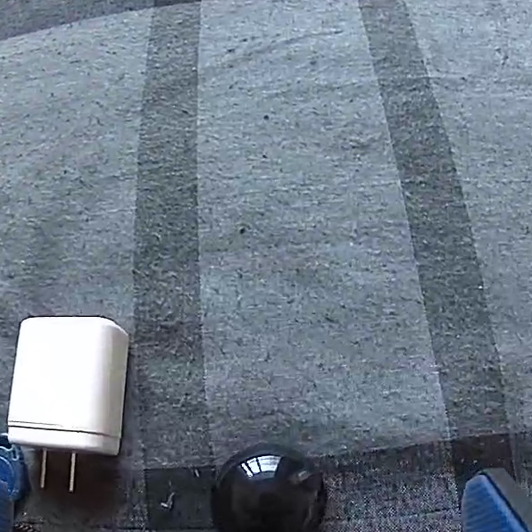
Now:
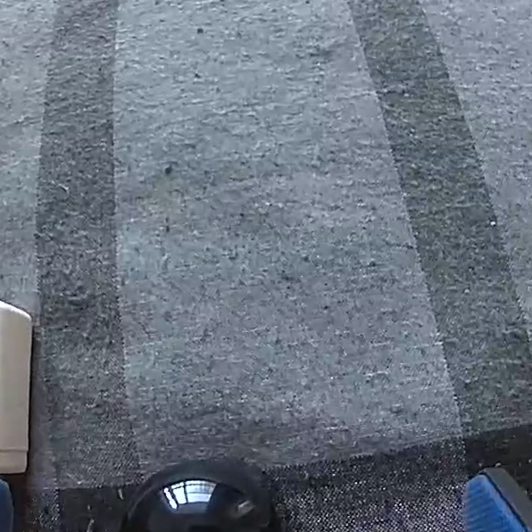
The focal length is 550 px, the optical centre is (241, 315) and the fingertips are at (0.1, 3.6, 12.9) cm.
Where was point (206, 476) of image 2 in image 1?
[274, 452]
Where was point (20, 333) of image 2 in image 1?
[121, 346]
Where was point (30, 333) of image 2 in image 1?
[127, 347]
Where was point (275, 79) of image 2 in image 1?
[325, 165]
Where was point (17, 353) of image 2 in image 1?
[119, 361]
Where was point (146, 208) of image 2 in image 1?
[224, 258]
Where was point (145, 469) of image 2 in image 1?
[217, 454]
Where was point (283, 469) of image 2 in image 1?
[320, 457]
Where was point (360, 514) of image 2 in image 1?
[374, 493]
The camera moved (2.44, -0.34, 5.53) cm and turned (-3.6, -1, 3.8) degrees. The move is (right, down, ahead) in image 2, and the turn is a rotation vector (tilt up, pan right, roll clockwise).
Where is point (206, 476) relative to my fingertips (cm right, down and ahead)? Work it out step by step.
Same point in image 1: (274, 452)
Lens distortion: small
Corrected for the turn = (274, 452) rotated by (3.6, 1, -3.8) degrees = (291, 413)
Parallax in x = 291 - 206 = 85 px
Pixels from centre = 291 - 241 = 50 px
Depth = (focal length * move right - pixels from centre * move ahead) / parallax = (550 * 2.44 - 50 * 5.53) / 85 = (1342 - 276.5) / 85 = 1065.5 / 85 = 12.5 cm
Right of the camera = (x - centre x) * depth / focal length = (206 - 241) * 12.5 / 550 = -0.8 cm
Down from the camera = (y - centre y) * depth / focal length = (476 - 315) * 12.5 / 550 = 3.7 cm
From the fingertips = (right, down, depth) - fingertips = (-0.8, 3.7, 12.5) - (0.1, 3.6, 12.9) = (-0.9, 0.1, -0.4) cm
Between the fingers? yes
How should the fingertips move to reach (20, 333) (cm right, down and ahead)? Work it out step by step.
Same point in image 1: (121, 346)
Lens distortion: too large to triangulate
Estimated depth: about 15.4 cm
Right of the camera: about -6.6 cm
Down from the camera: about 0.5 cm
From the fingertips = (right, down, depth) - fingertips = (-6.6, 0.5, 15.4) - (0.1, 3.6, 12.9) = (-6.7, -3.1, 2.5) cm
Between the fingers? no
